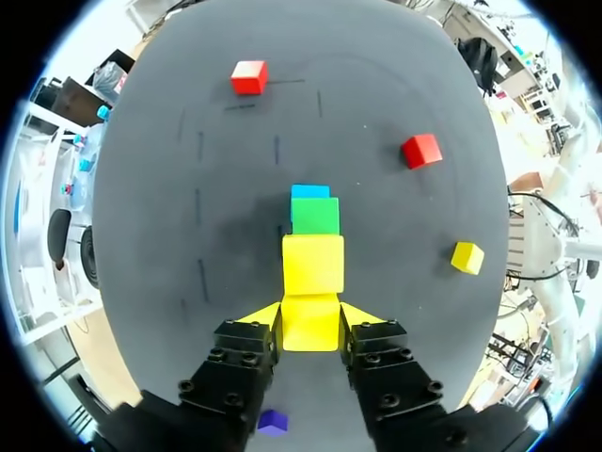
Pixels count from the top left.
hey, quick one: if someone slid the yellow cube near column 312, row 258 over to the red cube near column 420, row 150, would it be getting closer to the camera or farther from it? farther
Determine if the red cube near column 420, row 150 sits right or left of the yellow cube near column 312, row 258 in the picture. right
Measured from the red cube near column 420, row 150, is the yellow cube near column 312, row 258 up or down in the camera frame? down
Is the yellow cube near column 312, row 258 under 2 inches across? Return a boolean. true
